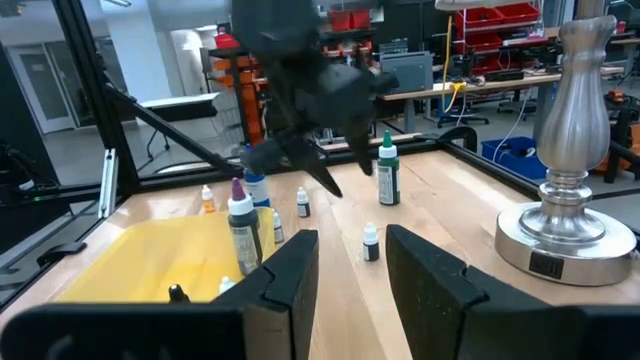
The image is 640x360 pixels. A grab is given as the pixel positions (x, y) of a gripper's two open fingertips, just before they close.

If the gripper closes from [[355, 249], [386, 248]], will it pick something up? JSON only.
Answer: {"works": true}

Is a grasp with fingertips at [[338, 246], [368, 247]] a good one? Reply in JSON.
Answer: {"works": false, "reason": "finger_hits_object"}

